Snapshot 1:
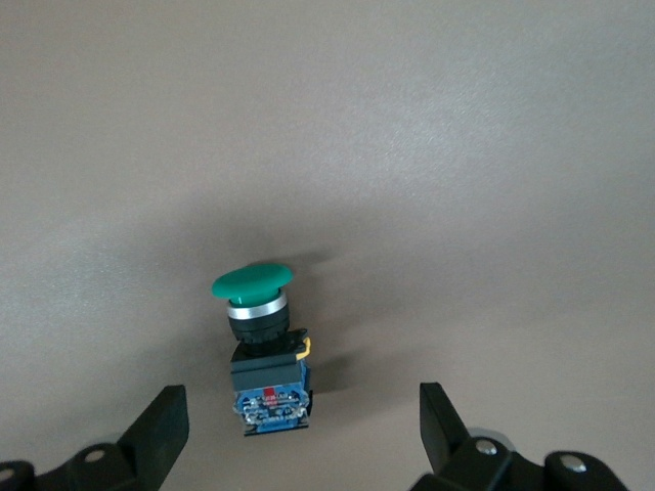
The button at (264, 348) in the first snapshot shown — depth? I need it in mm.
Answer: roughly 197 mm
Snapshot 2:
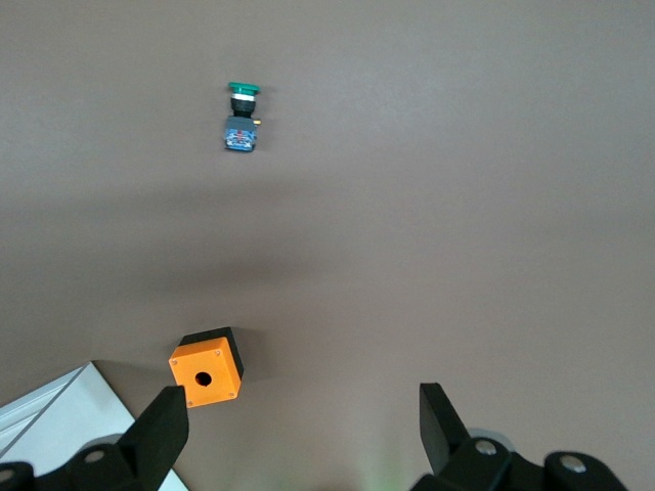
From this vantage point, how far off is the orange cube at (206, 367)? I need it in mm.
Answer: roughly 517 mm
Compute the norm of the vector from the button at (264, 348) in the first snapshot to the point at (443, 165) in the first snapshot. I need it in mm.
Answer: roughly 130 mm
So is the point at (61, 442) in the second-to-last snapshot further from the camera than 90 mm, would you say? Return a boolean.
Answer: true
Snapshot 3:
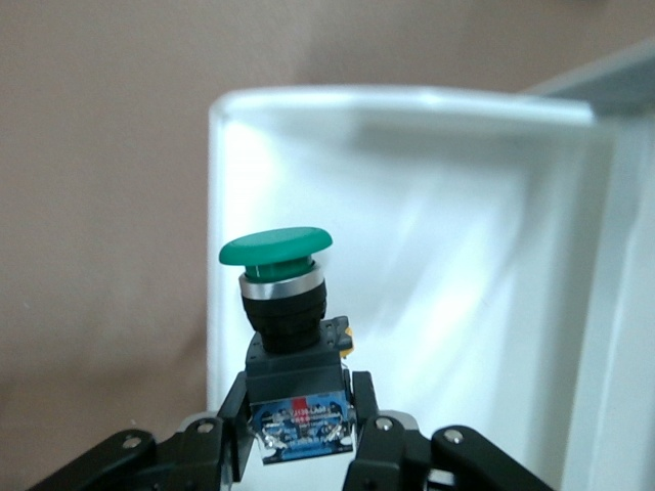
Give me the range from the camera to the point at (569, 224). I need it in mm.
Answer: roughly 256 mm
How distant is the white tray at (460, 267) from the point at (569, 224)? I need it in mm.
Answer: roughly 75 mm
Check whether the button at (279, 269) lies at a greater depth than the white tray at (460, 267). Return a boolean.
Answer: false
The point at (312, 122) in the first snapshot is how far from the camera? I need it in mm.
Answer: roughly 201 mm
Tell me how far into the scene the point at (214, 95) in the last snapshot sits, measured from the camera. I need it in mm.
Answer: roughly 250 mm
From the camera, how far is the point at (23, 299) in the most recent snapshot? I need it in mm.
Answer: roughly 265 mm
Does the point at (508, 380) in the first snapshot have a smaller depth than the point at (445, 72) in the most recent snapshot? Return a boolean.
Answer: true
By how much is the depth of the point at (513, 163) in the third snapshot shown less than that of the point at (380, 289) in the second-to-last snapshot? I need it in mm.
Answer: 323 mm
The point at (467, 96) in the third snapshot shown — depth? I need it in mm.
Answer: roughly 254 mm
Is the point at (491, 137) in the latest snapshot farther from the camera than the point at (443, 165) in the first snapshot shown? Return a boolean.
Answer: true
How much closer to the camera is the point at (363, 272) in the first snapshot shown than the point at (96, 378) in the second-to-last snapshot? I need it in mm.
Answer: 354 mm
